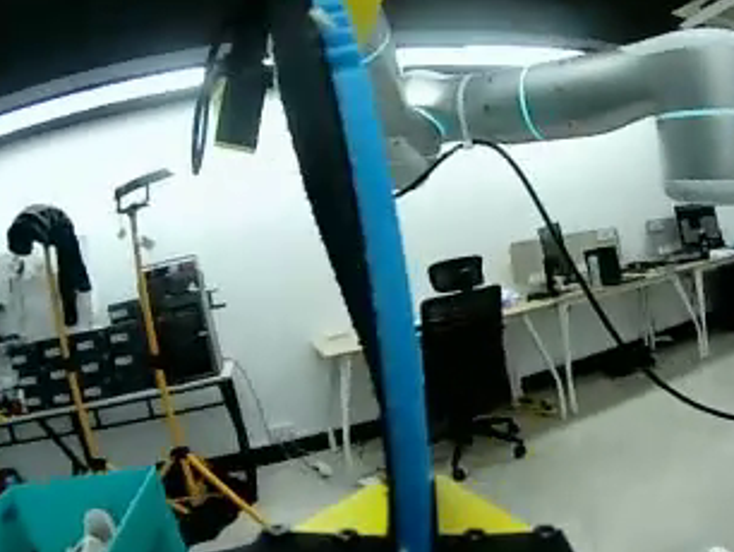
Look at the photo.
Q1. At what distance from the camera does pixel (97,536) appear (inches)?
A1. 21.7

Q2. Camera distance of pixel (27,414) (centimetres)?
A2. 237.0

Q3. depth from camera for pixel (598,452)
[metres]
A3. 2.278

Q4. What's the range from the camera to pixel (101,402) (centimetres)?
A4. 247.6

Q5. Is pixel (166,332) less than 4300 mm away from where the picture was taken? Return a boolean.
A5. true

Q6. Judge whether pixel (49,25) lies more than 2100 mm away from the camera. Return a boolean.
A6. true

